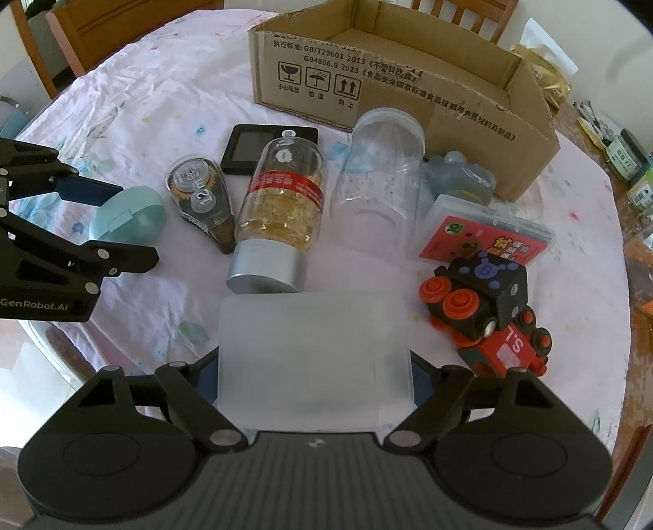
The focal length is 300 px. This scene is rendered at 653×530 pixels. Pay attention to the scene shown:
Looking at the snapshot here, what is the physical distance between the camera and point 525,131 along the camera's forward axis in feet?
0.504

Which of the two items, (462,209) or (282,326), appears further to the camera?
(462,209)

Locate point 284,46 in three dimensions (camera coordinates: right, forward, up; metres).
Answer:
(-0.023, 0.175, 0.172)

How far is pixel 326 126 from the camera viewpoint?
232 millimetres

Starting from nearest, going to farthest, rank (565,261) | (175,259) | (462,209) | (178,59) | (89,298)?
(89,298), (462,209), (175,259), (565,261), (178,59)

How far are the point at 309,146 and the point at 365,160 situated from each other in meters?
0.034

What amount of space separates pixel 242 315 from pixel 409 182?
11.3 centimetres

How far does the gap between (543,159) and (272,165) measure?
7.55 inches

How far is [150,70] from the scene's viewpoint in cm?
26.1

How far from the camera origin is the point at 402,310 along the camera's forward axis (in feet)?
0.392

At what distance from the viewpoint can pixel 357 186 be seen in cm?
15.5

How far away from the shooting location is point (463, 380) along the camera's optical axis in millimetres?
81

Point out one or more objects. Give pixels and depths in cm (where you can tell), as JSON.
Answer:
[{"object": "frosted white plastic box", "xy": [314, 355], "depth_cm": 11.2}, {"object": "toy train", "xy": [486, 314], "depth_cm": 13.4}, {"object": "card case", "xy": [486, 237], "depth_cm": 15.4}, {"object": "clear empty jar", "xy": [380, 179]}]

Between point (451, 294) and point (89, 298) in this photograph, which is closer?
point (89, 298)

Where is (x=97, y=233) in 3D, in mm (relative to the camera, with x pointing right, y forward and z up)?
(-139, 156, 30)

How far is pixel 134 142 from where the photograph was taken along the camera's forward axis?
21.1 cm

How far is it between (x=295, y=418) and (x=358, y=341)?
0.038m

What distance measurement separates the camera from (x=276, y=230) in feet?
0.476
